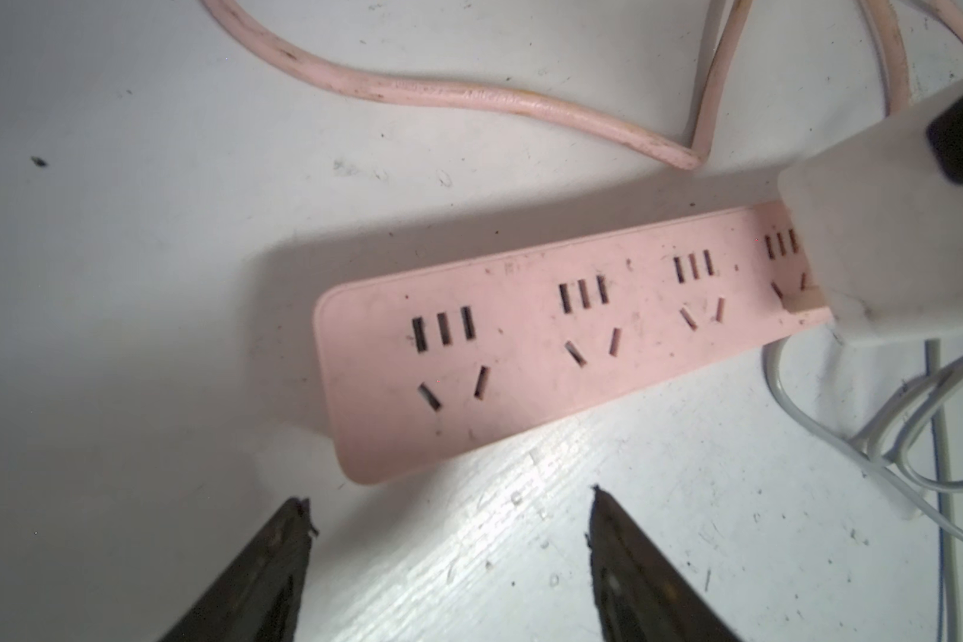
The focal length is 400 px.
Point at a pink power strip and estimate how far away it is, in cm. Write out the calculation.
Pixel: (470, 350)
Opposite edges: (540, 246), (590, 406)
Size in the image = sqrt((590 - 540)**2 + (406 - 246)**2) = 168 px
Physical size ~ 4.3 cm
Depth = focal length * physical size / size in the image = 400 * 4.3 / 168 = 10.2 cm
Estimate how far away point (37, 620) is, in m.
0.091
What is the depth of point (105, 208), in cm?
10.1
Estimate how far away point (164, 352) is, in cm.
10.3
